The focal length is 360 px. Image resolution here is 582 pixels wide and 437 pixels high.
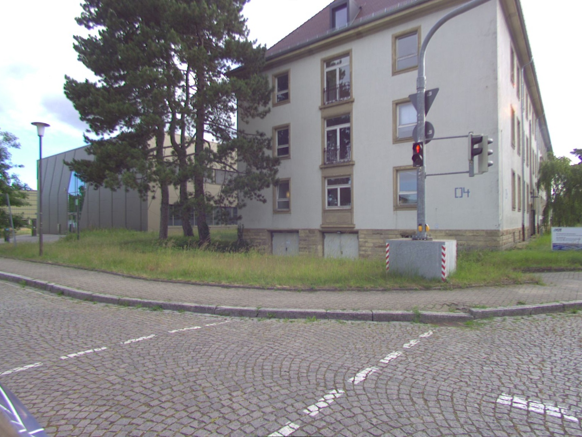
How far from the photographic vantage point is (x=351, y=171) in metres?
20.7

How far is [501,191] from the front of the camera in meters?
16.4

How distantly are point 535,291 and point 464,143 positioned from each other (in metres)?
11.1

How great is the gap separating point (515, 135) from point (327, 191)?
36.9 ft

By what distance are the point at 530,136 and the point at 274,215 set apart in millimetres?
23074

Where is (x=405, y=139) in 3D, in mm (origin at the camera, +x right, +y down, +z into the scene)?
(5942, -3957, 18709)

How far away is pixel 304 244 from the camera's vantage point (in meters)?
22.7

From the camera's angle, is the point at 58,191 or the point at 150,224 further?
the point at 58,191

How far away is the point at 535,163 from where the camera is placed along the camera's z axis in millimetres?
33951

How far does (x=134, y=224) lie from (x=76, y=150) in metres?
15.0

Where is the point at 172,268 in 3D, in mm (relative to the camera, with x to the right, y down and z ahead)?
(-3261, 1334, 10051)

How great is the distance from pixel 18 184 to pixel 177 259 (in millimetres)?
19762

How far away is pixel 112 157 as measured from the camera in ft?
56.7

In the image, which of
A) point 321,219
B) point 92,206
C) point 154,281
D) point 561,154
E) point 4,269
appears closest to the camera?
point 154,281

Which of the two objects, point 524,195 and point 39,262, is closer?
point 39,262

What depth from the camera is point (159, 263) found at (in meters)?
10.5

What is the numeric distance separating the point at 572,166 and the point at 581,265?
2392cm

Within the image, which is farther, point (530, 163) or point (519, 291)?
point (530, 163)

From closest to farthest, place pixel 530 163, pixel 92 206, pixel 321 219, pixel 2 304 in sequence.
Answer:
pixel 2 304 < pixel 321 219 < pixel 530 163 < pixel 92 206

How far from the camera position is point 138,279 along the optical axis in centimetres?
961

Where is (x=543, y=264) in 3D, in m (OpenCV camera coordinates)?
(8.74, 1.55, 12.48)

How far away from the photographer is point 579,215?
2888cm

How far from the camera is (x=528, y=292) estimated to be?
754 centimetres
